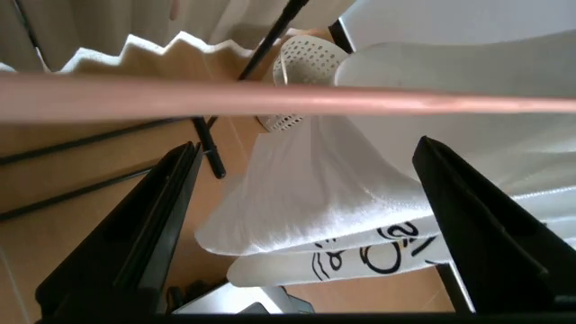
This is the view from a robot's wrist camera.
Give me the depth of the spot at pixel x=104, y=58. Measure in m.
1.073
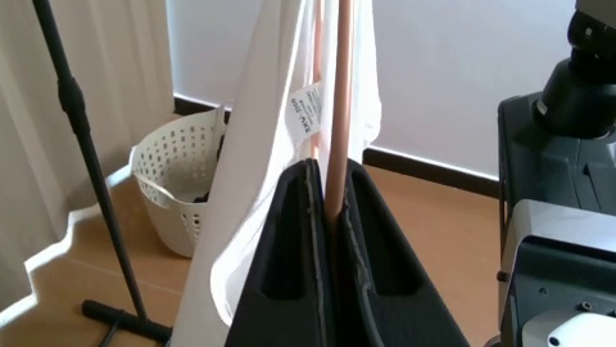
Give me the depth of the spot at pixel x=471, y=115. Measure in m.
1.438
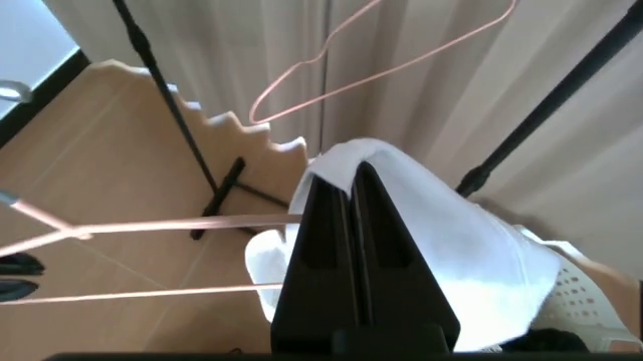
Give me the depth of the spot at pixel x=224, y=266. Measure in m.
1.149
